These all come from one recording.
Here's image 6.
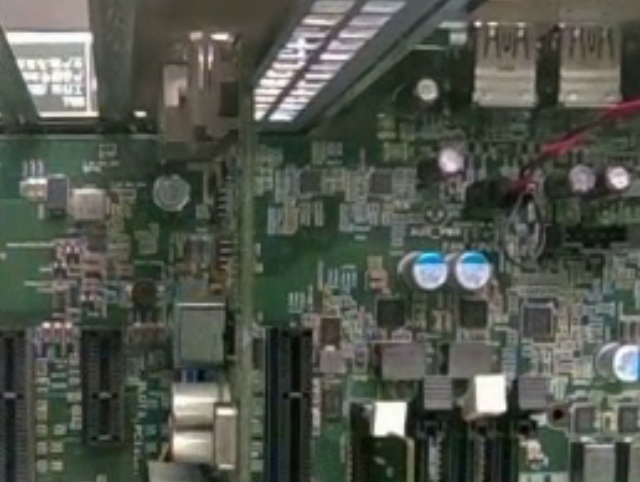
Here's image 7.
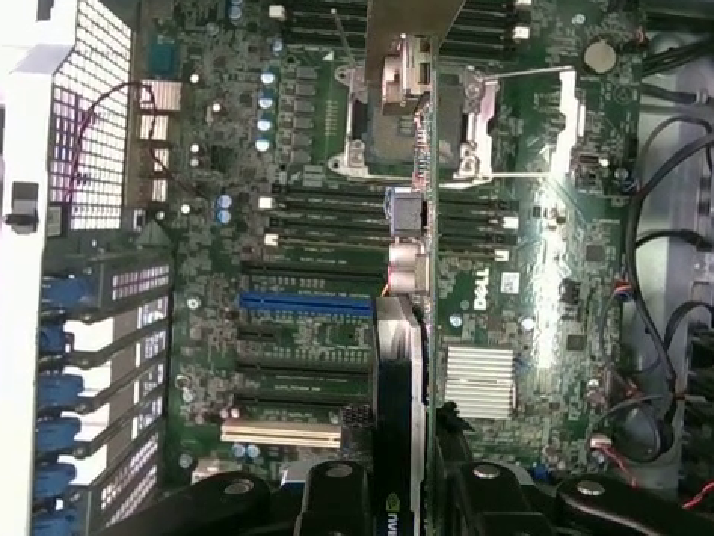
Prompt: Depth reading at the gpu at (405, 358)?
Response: 13.5 cm.

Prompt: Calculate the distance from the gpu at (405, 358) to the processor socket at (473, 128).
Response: 25.8 cm.

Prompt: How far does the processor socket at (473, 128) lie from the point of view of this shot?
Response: 36.2 cm.

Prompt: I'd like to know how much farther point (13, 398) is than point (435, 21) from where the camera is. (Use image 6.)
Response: 6.1 cm.

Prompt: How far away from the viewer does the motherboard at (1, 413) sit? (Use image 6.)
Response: 20.5 cm.

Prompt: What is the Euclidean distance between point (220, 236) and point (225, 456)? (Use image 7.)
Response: 13.9 cm.

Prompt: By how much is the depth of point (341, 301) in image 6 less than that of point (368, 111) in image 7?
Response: 14.2 cm.

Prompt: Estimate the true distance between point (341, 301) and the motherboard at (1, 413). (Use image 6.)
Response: 8.0 cm.

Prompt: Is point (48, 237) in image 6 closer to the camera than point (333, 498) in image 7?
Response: No.

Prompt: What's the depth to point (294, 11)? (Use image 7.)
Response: 35.8 cm.

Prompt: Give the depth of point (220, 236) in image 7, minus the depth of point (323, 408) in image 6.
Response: 15.2 cm.

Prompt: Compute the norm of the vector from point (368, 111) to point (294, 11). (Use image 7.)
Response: 7.5 cm.

